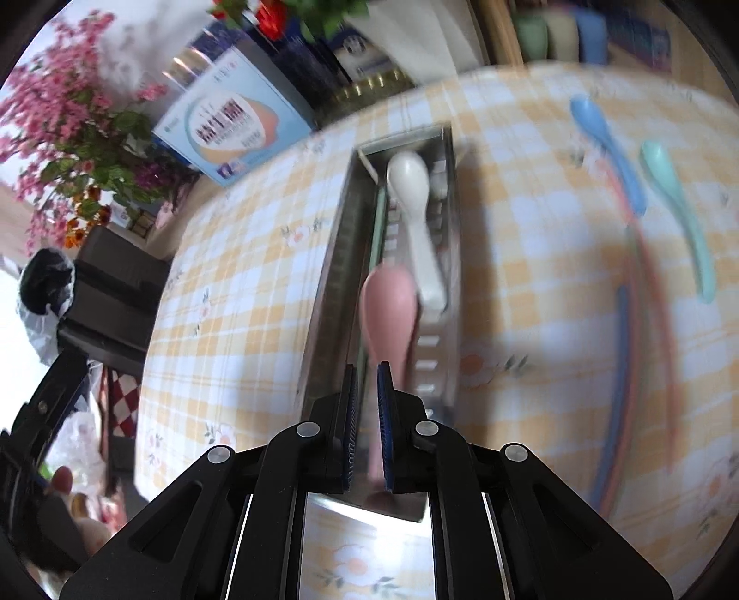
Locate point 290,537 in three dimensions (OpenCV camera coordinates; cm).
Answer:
(-1.5, 4.8, 4.4)

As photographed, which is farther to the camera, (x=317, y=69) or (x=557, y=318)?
(x=317, y=69)

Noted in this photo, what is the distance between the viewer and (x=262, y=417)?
0.226 m

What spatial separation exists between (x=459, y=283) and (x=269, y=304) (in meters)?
0.193

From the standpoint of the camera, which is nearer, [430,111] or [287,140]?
[430,111]

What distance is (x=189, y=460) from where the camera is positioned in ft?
0.837

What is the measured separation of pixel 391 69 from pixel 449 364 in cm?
60.2

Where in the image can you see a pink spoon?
(387, 314)

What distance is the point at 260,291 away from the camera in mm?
292

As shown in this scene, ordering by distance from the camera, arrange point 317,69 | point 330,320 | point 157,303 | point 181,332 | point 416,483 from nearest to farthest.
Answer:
point 416,483 → point 330,320 → point 181,332 → point 317,69 → point 157,303

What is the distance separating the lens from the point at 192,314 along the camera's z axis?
357 millimetres

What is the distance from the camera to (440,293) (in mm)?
180

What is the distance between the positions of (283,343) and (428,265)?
5.61 inches

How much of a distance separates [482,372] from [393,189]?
0.548ft

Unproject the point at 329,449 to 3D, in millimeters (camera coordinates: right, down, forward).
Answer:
(-10, 40, 72)

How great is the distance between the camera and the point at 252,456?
0.073 metres

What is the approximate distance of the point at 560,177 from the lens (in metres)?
0.176

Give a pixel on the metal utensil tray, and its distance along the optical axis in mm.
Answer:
(333,273), 200 mm

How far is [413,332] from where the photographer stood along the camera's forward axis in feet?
0.622

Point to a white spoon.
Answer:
(416, 208)
